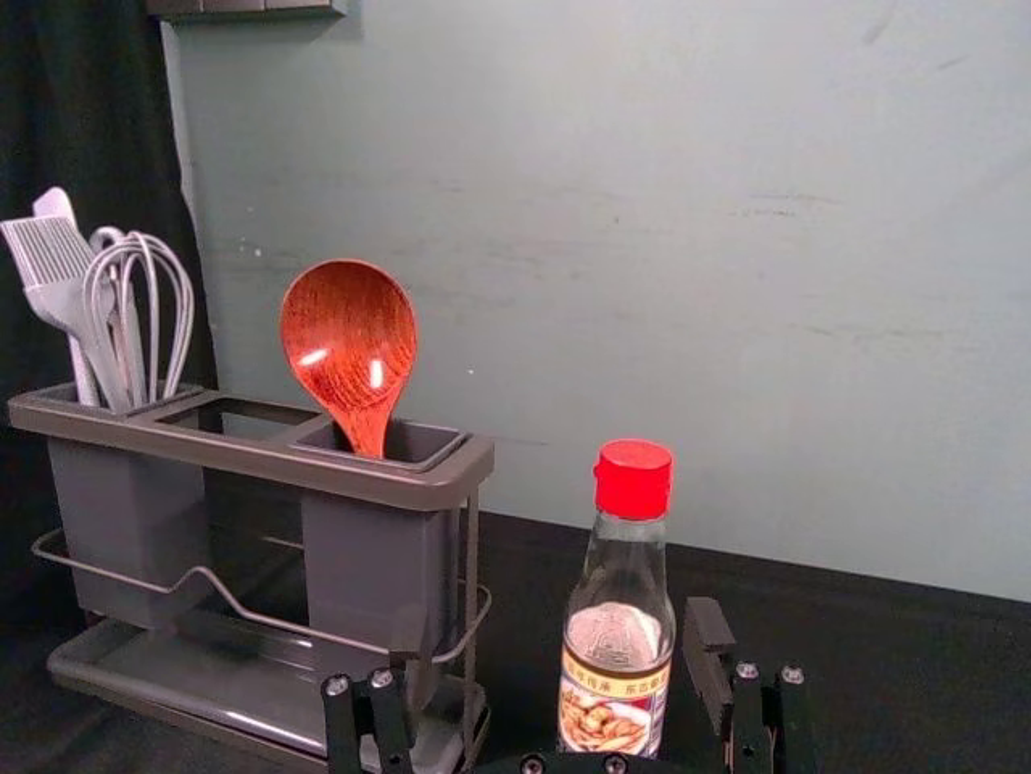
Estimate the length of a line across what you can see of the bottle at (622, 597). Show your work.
Physical size ≈ 3.9 cm
Opposite edges: (572, 593), (670, 602)
Size in pixels = √((670 − 572)² + (602 − 593)²) = 98 px
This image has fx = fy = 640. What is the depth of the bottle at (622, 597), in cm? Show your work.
Depth = focal length × physical size / size in pixels = 640 × 3.9 / 98 = 25.5 cm
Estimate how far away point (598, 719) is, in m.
0.255
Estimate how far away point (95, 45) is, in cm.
77.6
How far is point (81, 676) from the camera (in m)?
0.327
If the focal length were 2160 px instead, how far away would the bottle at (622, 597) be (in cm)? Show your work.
Depth = focal length × physical size / size in pixels = 2160 × 3.9 / 98 = 86.0 cm
